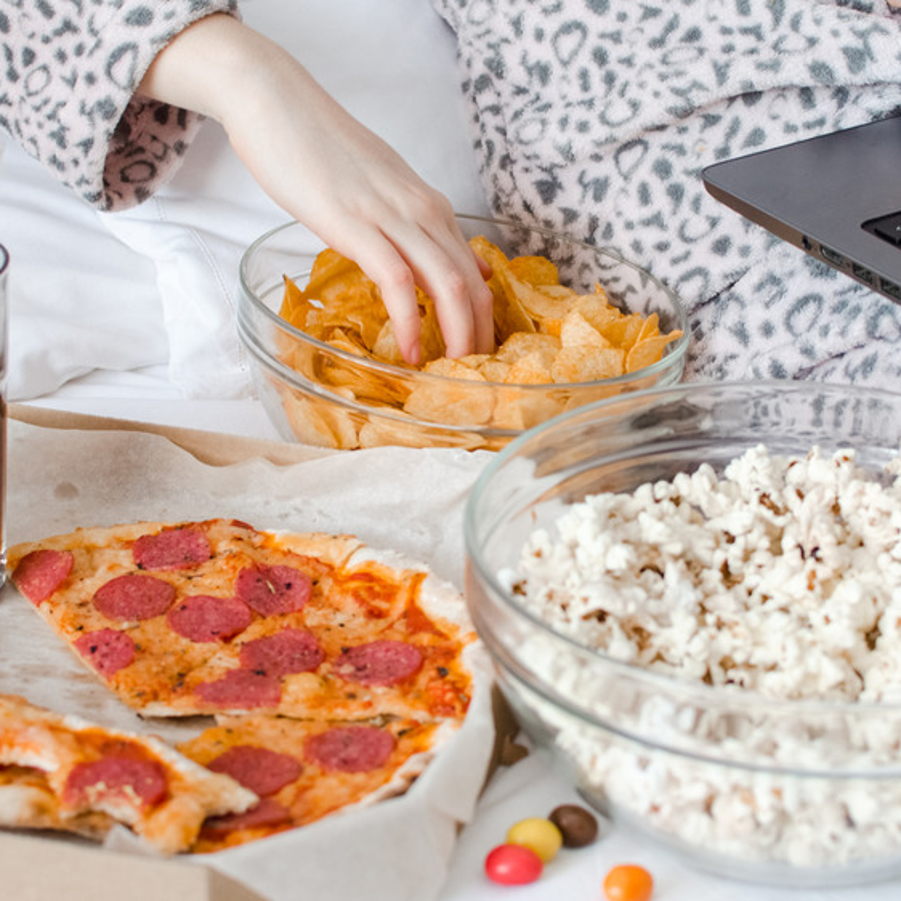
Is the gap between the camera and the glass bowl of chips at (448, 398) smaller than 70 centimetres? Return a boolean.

false

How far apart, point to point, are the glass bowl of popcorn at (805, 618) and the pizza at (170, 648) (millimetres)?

243 millimetres

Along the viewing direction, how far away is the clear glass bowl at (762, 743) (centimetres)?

67.3 centimetres

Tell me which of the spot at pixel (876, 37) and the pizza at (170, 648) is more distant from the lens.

the spot at pixel (876, 37)

